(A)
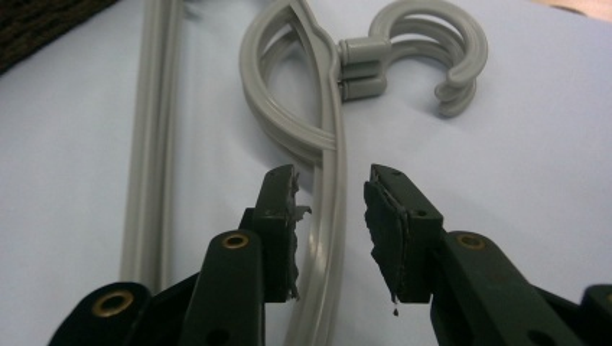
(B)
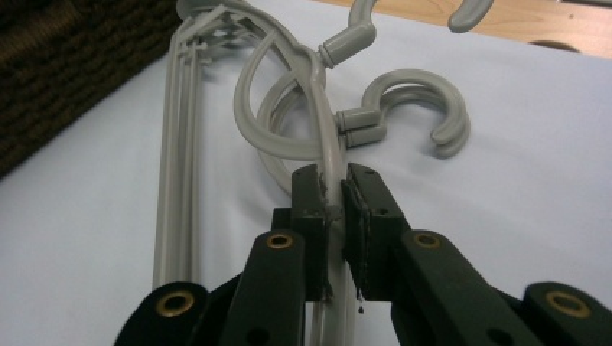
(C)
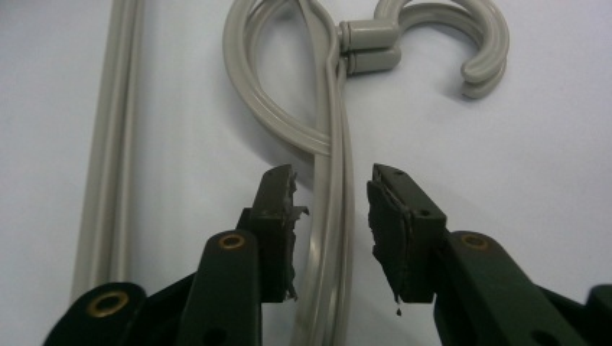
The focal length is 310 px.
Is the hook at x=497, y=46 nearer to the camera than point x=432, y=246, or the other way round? Point x=432, y=246
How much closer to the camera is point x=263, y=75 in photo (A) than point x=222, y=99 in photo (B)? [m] 0.072 m
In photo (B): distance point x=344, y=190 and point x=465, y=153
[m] 0.126 m
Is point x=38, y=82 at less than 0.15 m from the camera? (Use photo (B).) No
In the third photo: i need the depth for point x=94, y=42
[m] 0.181 m
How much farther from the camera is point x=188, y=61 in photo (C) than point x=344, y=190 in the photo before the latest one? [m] 0.067 m
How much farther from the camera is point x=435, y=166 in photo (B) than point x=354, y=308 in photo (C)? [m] 0.077 m
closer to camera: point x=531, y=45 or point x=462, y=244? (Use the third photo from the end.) Point x=462, y=244
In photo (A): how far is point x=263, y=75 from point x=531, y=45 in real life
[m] 0.174 m
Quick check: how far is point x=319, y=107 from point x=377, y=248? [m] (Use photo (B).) 0.082 m
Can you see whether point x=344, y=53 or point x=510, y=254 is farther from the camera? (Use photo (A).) Point x=344, y=53
